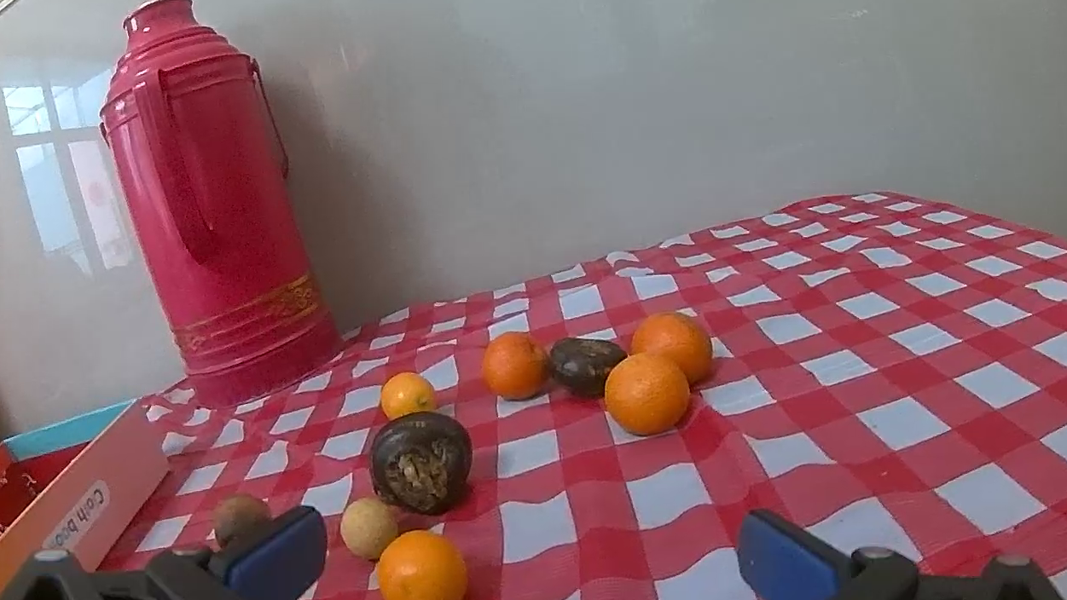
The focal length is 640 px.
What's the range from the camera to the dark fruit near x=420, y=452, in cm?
27.0 cm

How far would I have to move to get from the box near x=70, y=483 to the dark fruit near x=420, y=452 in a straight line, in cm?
22.6 cm

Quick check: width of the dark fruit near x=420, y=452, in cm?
4.5 cm

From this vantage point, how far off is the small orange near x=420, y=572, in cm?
20.4 cm

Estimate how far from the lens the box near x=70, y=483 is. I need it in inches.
11.6 in

